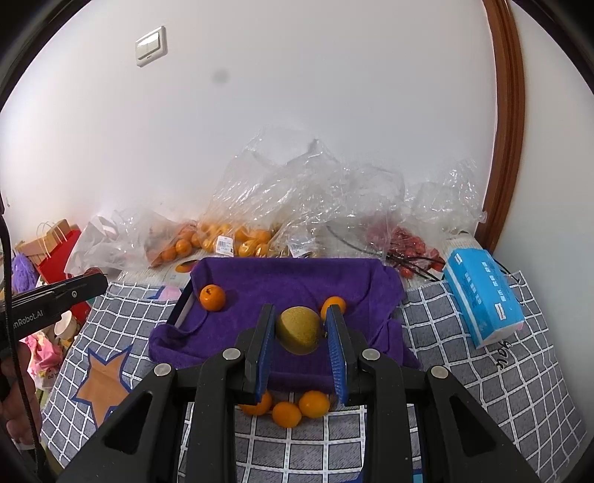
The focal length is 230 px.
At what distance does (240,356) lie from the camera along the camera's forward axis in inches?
2.89

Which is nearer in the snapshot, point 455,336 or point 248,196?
point 455,336

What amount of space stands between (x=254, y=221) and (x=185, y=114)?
11.42 inches

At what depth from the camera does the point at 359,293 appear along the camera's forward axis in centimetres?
34.7

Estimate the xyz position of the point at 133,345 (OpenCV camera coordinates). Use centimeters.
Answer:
(-29.1, 16.0, 29.4)

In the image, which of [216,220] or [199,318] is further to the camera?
[216,220]

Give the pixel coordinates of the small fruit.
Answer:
[333,301]

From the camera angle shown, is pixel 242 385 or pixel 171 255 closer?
pixel 242 385

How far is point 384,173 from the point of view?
10.53 inches

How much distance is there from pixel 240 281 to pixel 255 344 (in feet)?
1.079

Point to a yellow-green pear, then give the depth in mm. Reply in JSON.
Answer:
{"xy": [299, 330], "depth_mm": 104}

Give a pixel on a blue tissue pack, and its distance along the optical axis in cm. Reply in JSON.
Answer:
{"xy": [482, 297], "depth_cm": 23.8}

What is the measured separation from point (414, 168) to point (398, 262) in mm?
216

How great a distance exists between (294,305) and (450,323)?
24.3cm

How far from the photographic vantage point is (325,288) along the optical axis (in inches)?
14.44

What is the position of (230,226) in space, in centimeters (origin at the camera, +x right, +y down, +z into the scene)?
(-14.7, -5.5, 45.5)

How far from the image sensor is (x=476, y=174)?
40.7 centimetres

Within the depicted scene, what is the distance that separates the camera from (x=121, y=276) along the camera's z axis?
44.5cm

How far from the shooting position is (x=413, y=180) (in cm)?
43.9

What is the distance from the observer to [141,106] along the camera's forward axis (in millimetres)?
355
